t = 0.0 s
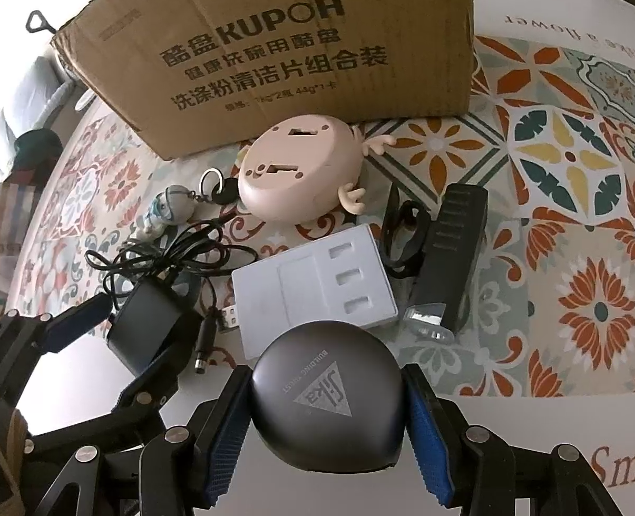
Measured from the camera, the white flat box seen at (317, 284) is 15 cm away.
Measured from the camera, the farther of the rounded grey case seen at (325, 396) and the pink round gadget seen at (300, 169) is the pink round gadget.
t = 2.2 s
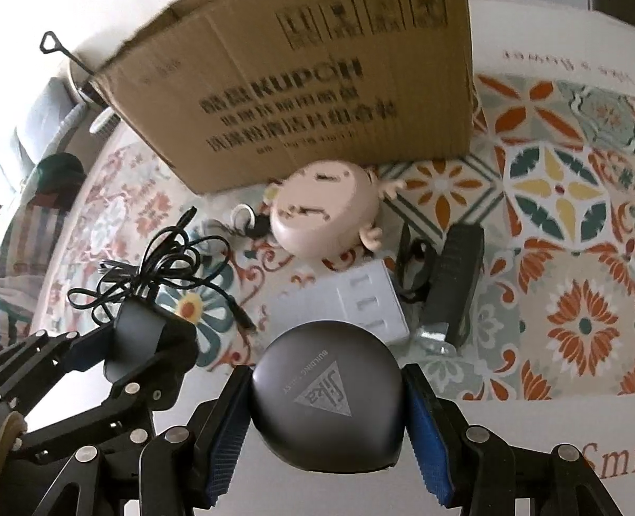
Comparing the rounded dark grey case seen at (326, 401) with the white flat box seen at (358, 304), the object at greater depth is the white flat box.
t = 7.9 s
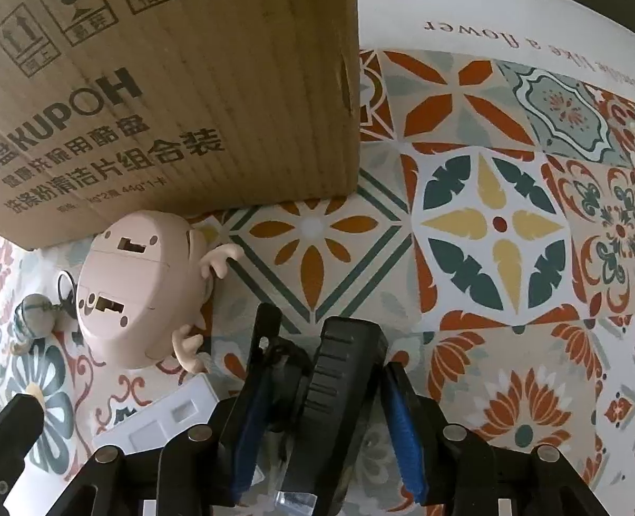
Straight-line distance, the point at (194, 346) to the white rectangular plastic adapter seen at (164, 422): 4 cm.
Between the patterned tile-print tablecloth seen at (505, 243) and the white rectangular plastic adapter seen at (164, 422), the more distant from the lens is the patterned tile-print tablecloth.
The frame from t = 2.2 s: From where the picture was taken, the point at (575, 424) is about 12 cm away.
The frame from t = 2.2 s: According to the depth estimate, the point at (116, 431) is 9 cm from the camera.
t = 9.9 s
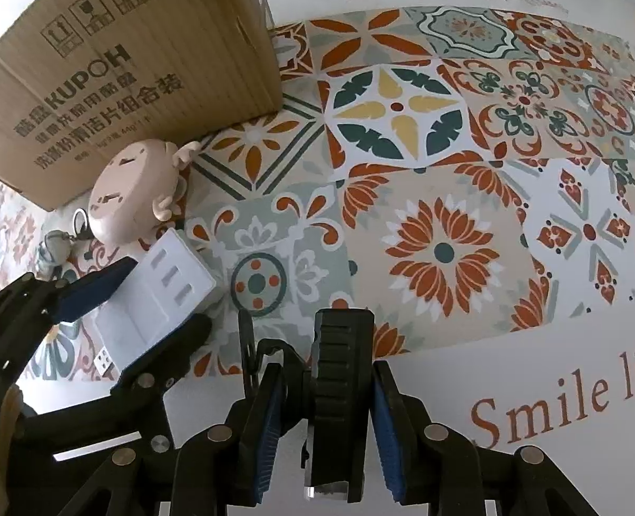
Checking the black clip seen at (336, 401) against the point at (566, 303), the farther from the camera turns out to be the point at (566, 303).
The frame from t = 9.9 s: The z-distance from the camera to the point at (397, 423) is 8 cm.
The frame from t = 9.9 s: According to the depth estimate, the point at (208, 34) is 13 cm from the camera.
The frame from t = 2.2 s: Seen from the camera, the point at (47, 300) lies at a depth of 33 cm.
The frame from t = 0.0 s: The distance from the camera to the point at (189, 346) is 16 cm.
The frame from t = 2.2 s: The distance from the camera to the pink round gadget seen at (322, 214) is 19 cm.
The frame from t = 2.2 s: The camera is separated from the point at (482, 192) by 20 cm.
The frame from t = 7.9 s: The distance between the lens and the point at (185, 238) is 12 cm.
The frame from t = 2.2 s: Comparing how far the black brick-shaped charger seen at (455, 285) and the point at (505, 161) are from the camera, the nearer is the black brick-shaped charger seen at (455, 285).
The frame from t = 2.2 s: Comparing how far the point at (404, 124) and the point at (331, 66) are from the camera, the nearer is the point at (331, 66).
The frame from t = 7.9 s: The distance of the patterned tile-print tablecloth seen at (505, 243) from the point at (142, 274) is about 16 cm.
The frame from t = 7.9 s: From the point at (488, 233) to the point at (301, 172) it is 9 cm.
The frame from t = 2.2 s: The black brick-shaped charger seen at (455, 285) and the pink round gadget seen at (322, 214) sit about 8 cm from each other.
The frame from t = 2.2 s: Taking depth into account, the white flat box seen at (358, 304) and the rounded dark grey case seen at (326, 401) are 9 cm apart.
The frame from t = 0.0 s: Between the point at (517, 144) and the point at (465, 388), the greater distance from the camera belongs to the point at (517, 144).
